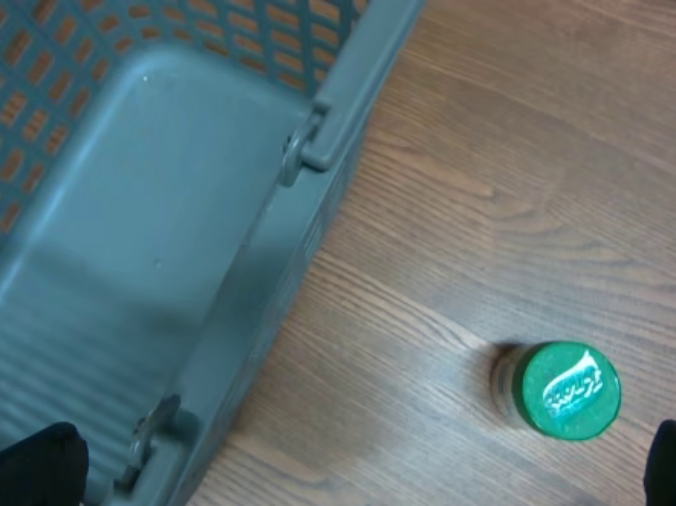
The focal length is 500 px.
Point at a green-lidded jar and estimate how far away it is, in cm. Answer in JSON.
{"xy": [554, 376], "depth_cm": 32.6}
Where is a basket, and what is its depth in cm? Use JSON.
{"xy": [112, 142], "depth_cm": 44.5}
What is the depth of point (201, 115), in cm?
44.7
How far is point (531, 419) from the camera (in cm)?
32.3
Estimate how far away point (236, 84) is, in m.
0.45
